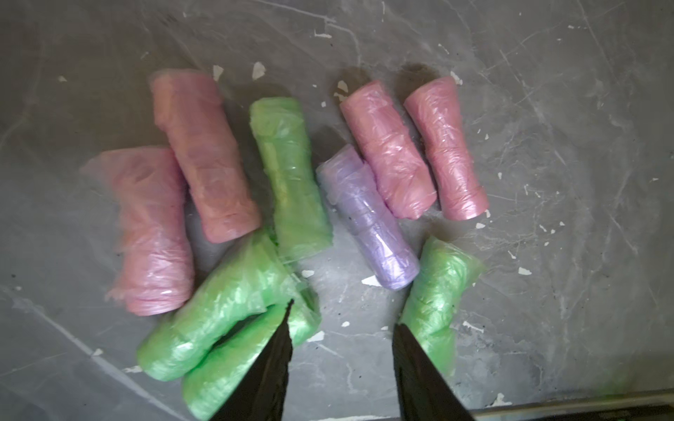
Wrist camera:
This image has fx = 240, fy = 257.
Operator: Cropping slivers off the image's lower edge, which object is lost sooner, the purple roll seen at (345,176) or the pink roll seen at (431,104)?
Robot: the purple roll
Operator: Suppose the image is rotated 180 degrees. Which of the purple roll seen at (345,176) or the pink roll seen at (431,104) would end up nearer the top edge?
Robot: the purple roll
